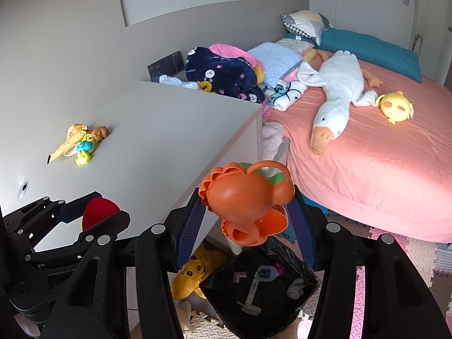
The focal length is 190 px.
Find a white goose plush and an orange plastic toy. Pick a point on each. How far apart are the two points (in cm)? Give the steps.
White goose plush: pixel (339, 77), depth ≈ 86.4 cm
Orange plastic toy: pixel (248, 204), depth ≈ 9.4 cm
Difference across the image ≈ 60.1 cm
Depth difference = 86.4 - 9.4 = 77.0 cm
Distance = sqrt(difference across the image^2 + depth difference^2) = sqrt(60.1^2 + 77.0^2) = 97.7 cm
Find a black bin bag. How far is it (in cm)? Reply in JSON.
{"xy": [258, 292], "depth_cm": 66.5}
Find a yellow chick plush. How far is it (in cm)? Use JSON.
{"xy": [395, 105], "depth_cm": 75.3}
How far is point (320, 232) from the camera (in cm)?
7.4
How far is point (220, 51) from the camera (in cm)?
71.3
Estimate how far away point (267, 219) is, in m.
0.11
